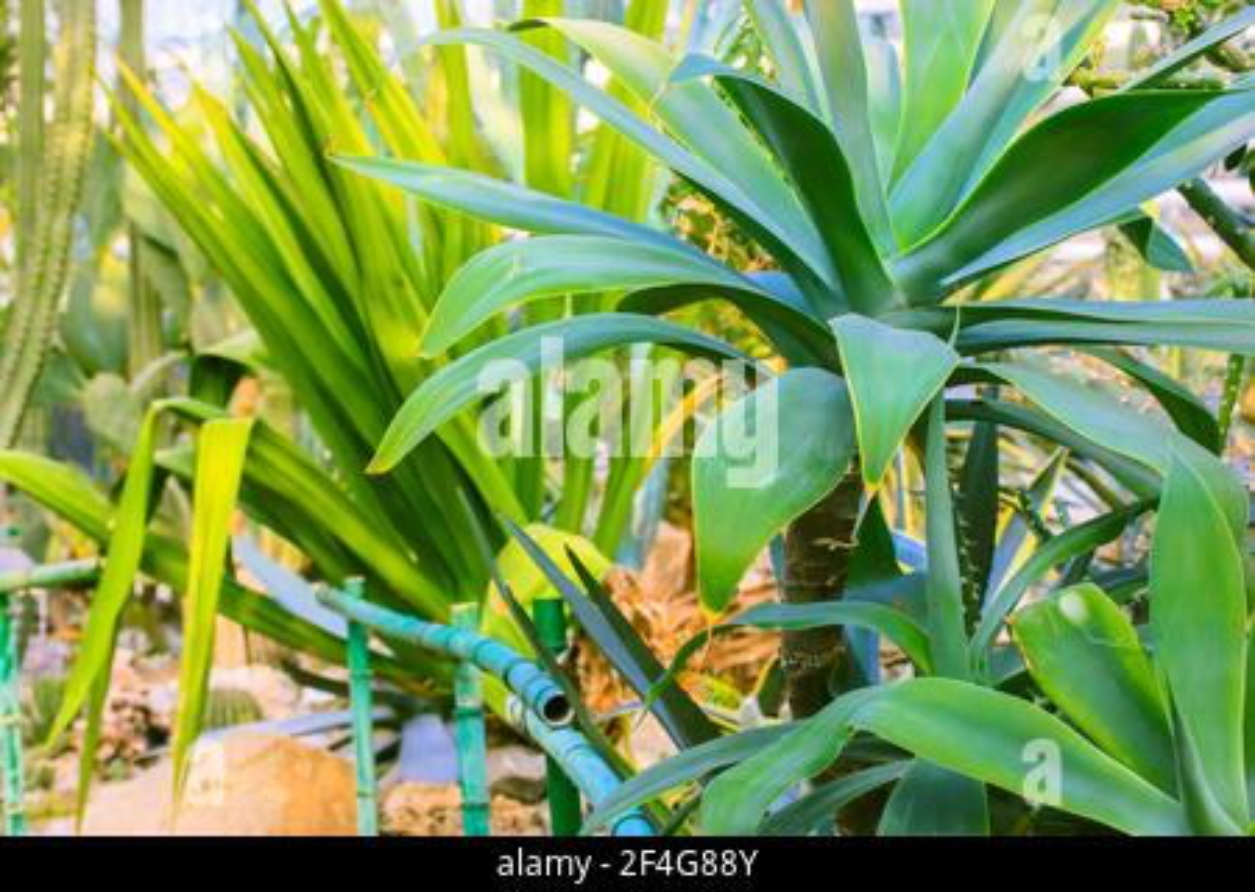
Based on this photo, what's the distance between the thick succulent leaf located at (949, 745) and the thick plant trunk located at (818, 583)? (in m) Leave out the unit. 0.55
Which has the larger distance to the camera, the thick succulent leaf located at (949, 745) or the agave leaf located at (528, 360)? agave leaf
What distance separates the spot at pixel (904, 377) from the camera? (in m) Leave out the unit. 2.03
